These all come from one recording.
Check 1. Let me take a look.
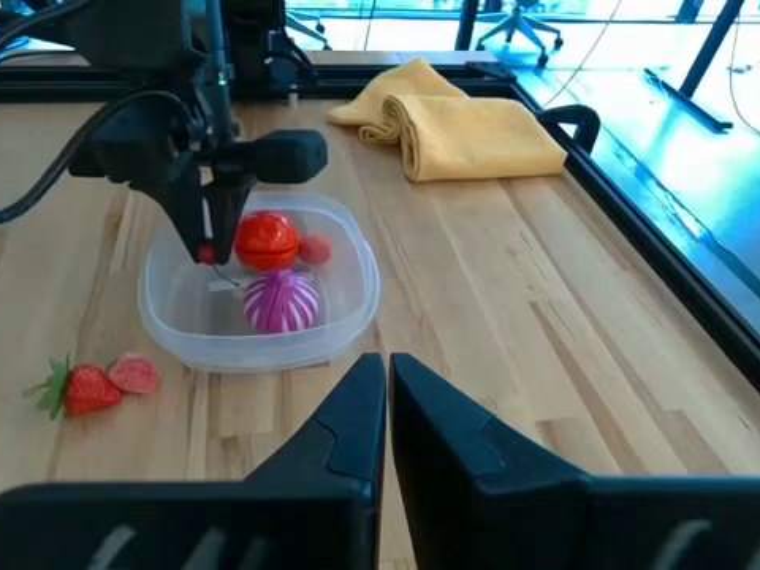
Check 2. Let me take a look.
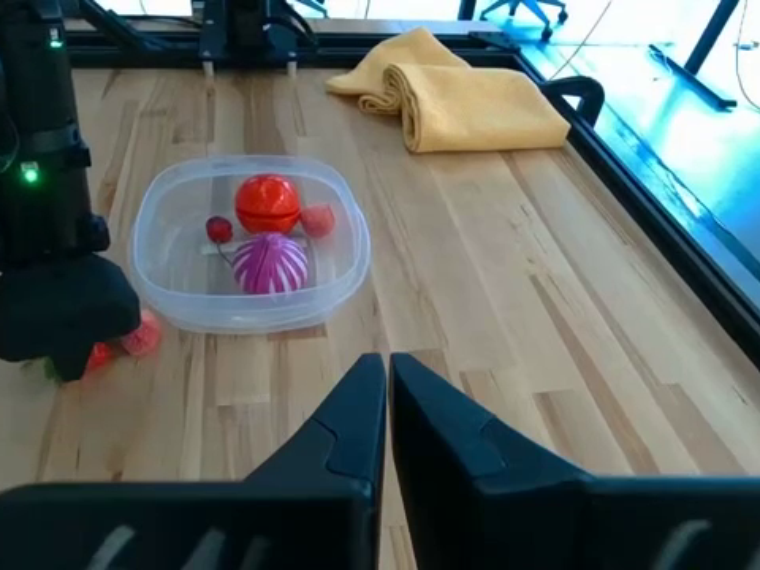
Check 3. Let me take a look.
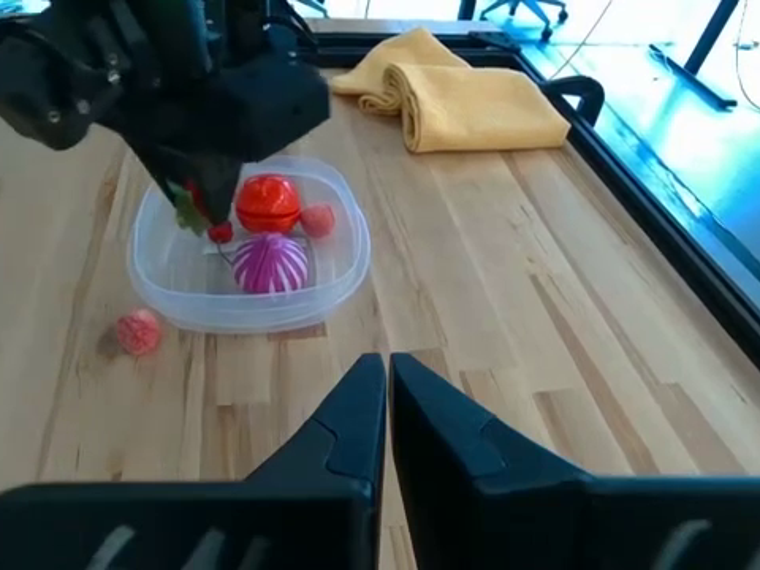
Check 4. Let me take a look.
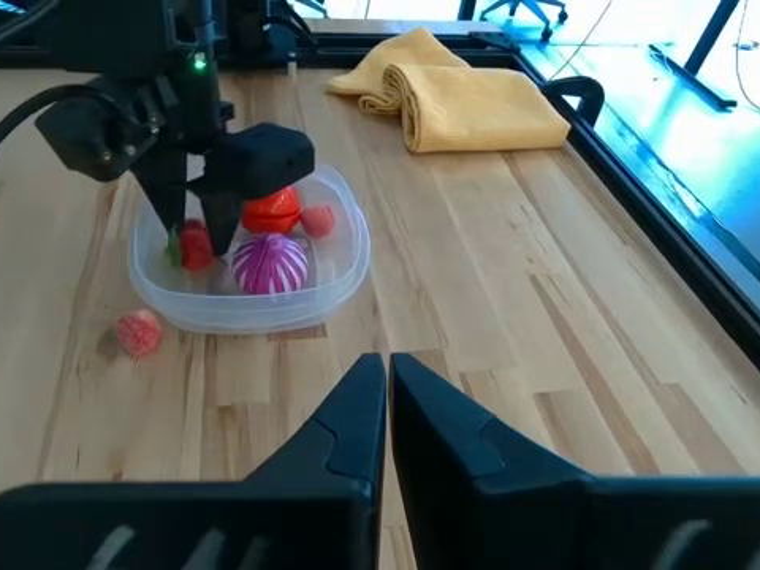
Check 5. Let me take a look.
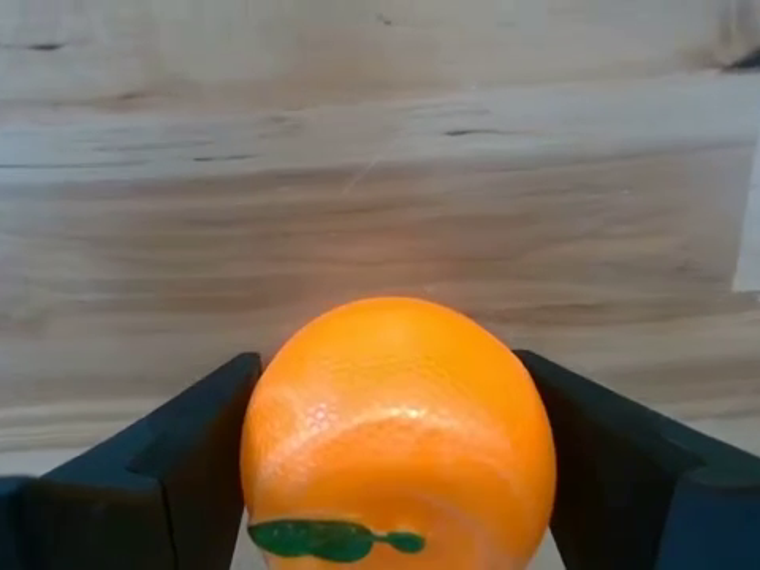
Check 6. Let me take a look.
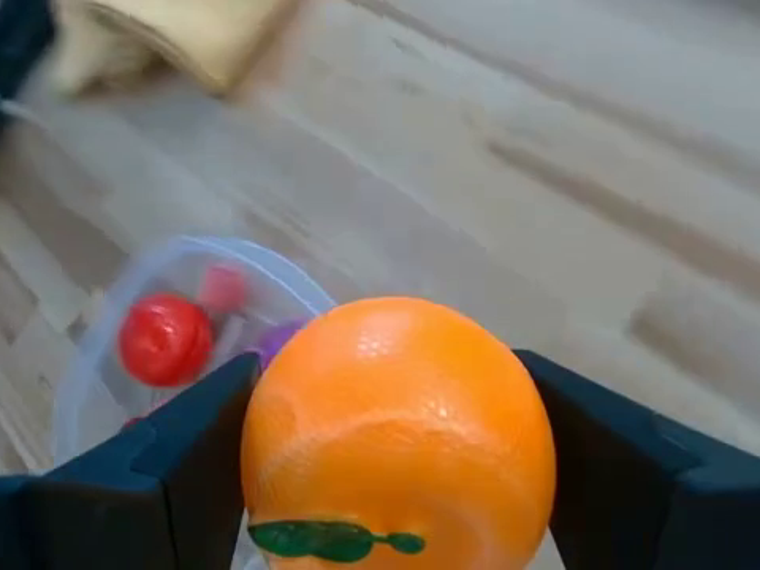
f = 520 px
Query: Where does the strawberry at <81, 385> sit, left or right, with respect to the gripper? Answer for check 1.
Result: Left, that's it.
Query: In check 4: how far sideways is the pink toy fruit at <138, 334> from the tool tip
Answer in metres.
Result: 0.150 m left, more or less.
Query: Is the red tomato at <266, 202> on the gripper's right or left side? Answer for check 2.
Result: The answer is left.
